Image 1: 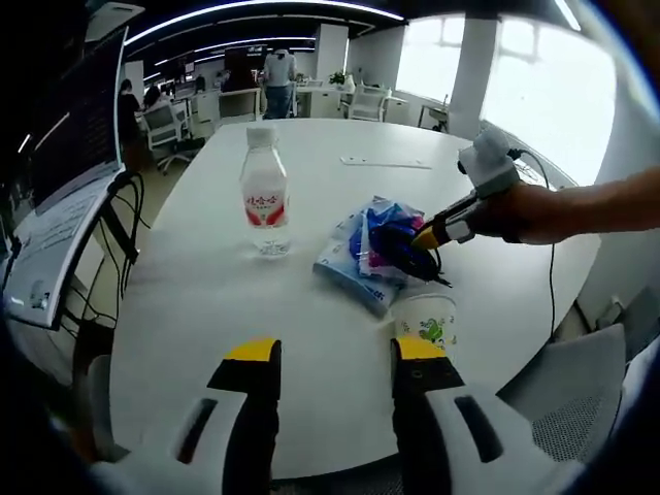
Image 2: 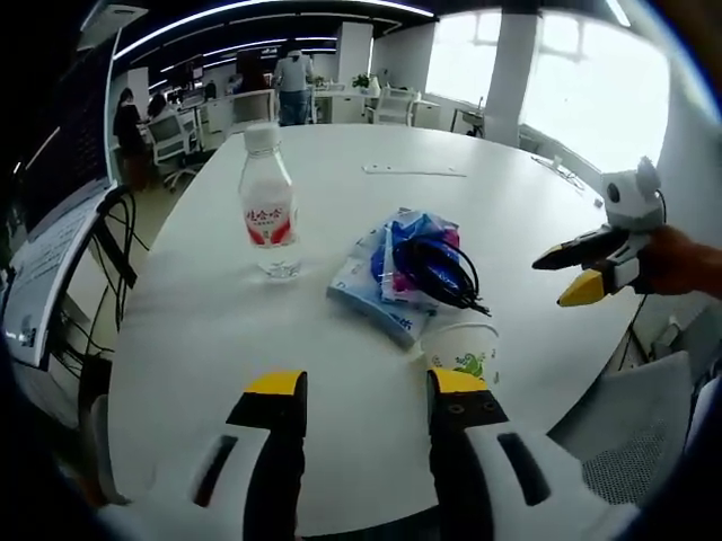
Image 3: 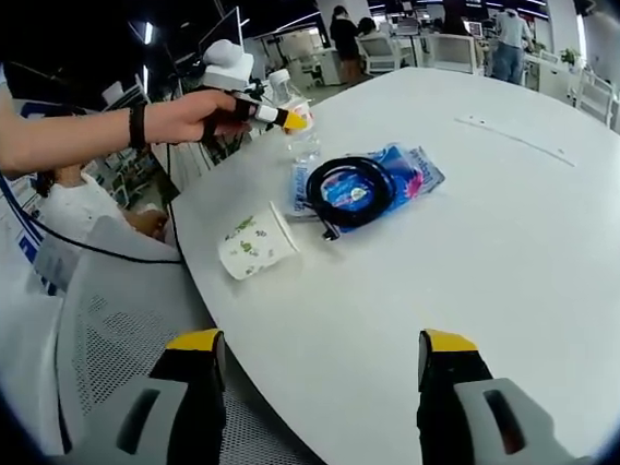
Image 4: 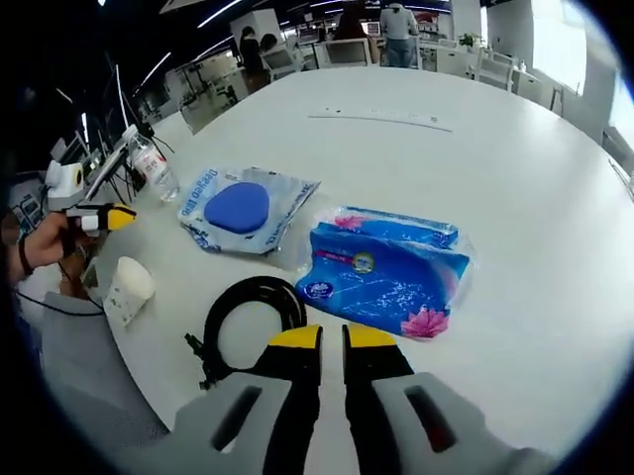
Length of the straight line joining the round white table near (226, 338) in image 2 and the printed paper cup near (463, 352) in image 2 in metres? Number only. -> 0.224
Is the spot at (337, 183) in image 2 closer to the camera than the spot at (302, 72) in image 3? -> Yes
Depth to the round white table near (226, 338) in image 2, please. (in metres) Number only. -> 0.207
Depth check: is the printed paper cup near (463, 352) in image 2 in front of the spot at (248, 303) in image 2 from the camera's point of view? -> Yes
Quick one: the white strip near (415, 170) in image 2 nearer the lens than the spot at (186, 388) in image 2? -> No
